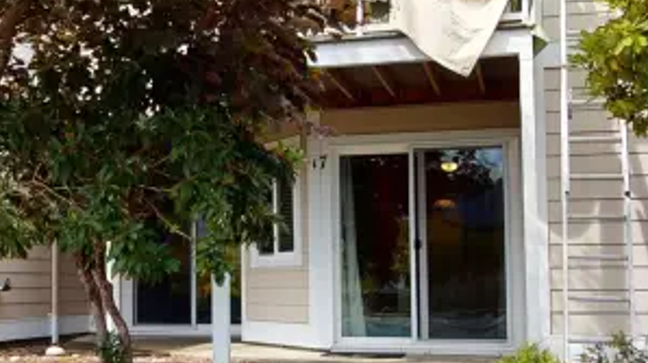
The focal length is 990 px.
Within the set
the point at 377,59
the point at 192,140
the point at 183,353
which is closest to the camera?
the point at 192,140

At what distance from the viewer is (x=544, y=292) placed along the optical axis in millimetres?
8782

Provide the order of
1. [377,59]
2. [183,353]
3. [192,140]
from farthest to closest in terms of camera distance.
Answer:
[183,353], [377,59], [192,140]

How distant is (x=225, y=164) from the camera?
20.2 feet

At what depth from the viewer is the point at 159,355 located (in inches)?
416

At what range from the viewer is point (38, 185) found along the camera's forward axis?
22.8 ft

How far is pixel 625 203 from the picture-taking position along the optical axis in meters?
8.92

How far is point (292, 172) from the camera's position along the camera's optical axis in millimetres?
6875

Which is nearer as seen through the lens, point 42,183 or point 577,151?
point 42,183

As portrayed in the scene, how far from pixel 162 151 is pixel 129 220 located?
0.54m

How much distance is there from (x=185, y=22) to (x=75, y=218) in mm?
1468

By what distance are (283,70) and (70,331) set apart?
758 centimetres

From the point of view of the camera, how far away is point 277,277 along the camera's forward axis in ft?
36.9

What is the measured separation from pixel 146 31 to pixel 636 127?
10.4ft

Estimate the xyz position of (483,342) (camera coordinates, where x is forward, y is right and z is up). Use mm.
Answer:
(10639, 1642, -1683)

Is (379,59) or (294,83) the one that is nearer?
(294,83)

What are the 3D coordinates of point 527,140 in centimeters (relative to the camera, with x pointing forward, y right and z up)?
(882, 171, 35)

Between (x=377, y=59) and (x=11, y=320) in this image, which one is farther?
(x=11, y=320)

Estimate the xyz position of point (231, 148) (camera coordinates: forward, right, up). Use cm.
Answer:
(622, -58, 21)

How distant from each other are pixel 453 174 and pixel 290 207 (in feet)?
5.91

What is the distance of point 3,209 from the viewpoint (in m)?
6.88

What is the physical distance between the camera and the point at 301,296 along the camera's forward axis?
10985 mm

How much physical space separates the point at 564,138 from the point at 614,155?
82 centimetres
